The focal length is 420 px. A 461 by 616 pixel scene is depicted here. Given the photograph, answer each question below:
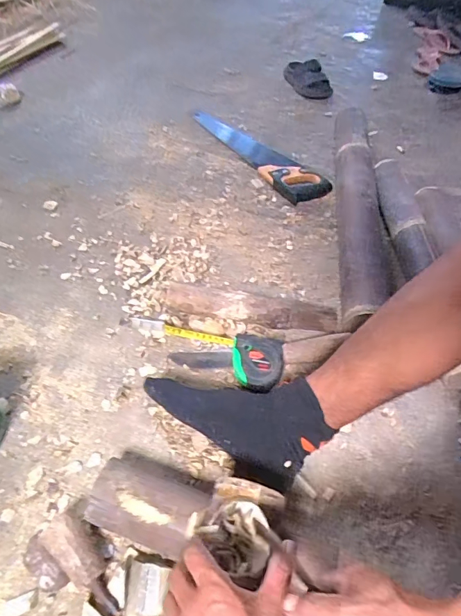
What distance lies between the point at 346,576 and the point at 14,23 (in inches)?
61.38

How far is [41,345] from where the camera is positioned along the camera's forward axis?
2.161 feet

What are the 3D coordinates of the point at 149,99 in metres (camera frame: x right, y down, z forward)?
(-0.213, -0.547, 1.110)

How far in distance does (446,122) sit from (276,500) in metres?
1.113

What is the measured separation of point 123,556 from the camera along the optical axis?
0.498 metres

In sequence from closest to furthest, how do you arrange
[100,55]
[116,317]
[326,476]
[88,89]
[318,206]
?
[326,476] → [116,317] → [318,206] → [88,89] → [100,55]

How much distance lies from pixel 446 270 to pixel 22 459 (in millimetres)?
566

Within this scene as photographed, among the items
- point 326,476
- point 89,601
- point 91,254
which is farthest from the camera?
point 91,254

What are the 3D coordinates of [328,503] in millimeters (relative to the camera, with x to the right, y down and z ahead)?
(129, 258, 557)

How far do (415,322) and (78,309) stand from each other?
0.525m

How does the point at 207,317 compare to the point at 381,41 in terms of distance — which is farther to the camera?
the point at 381,41

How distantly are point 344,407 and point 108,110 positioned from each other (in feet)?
3.194

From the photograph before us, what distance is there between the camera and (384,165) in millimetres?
947

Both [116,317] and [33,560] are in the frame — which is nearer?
[33,560]

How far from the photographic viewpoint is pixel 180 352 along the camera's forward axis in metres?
0.679

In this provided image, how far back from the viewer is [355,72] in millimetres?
1244

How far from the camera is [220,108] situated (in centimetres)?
112.8

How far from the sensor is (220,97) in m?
1.167

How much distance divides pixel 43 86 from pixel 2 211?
19.91 inches

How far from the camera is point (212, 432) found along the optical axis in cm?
54.8

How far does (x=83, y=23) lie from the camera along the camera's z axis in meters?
1.305

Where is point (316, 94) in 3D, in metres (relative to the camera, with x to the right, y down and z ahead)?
(0.238, -0.589, 1.163)
